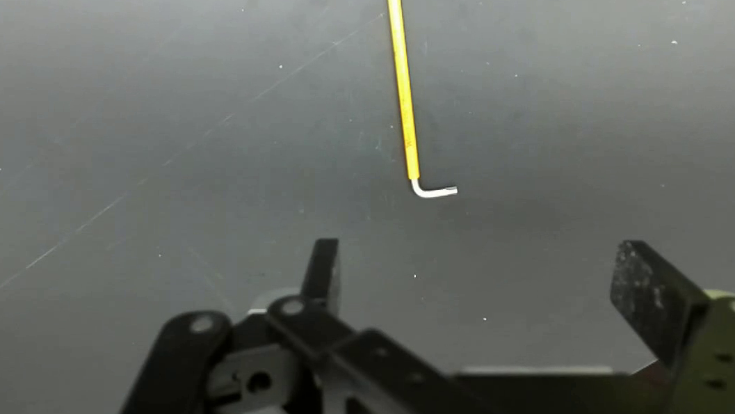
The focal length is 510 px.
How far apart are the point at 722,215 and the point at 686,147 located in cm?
6.6

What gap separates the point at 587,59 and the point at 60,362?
0.497 metres

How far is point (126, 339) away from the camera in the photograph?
44.8 centimetres

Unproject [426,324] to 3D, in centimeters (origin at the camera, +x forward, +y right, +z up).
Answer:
(43.2, 5.0, -10.0)

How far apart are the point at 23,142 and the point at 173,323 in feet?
1.168

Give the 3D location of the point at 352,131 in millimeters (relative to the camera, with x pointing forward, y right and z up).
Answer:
(371, -11, 55)

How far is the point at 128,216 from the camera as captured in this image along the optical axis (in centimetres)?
40.4

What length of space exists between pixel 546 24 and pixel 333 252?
0.271m

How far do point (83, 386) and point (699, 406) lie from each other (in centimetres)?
51.4

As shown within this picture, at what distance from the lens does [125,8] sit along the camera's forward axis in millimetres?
347

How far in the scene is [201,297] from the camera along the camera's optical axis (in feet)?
1.410

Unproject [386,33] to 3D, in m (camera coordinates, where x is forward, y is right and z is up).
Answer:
(0.345, 0.013, 0.119)

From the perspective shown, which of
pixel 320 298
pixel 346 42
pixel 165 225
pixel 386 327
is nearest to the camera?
pixel 320 298

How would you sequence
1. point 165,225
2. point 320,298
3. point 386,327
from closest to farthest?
point 320,298 → point 165,225 → point 386,327

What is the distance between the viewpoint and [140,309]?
1.431 ft

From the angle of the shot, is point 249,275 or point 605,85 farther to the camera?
point 249,275

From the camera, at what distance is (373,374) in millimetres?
87

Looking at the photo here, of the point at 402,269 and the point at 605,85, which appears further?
the point at 402,269

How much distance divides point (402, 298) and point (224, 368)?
0.325 metres

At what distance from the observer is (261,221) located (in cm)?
40.1

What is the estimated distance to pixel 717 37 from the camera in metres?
0.338

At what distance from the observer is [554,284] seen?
41.3 centimetres
